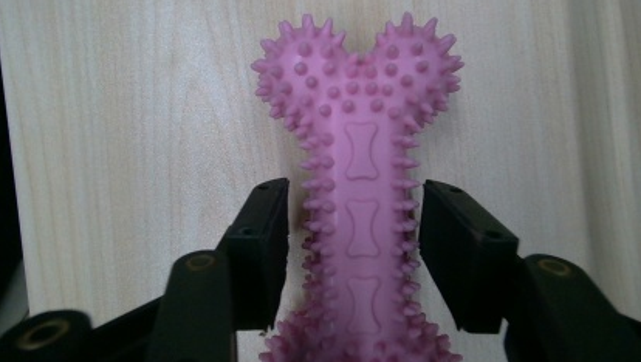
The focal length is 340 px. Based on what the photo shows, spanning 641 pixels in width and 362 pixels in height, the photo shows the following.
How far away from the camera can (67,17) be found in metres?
0.12

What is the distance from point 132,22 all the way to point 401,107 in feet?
0.33

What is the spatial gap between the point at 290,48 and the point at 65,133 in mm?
95

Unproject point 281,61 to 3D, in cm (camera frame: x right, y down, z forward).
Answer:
(-0.9, -2.8, 7.9)

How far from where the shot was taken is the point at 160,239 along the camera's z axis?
12.0 cm

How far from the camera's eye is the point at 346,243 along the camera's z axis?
0.268 feet

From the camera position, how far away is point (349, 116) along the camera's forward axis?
0.264ft

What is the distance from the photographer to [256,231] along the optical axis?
69mm

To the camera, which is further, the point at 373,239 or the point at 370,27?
the point at 370,27

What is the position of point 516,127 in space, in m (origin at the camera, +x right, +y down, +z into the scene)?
(0.069, -0.019, 0.117)

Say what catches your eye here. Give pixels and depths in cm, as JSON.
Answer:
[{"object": "pink spiky bone toy", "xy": [358, 186], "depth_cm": 7.7}]

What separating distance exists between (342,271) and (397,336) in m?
0.02

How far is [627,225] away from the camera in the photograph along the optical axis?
0.12 meters

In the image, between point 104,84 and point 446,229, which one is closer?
point 446,229

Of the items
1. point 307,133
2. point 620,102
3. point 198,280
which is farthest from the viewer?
point 620,102

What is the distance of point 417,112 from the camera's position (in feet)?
0.26

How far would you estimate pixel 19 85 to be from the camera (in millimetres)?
119

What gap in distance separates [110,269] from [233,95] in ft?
0.25
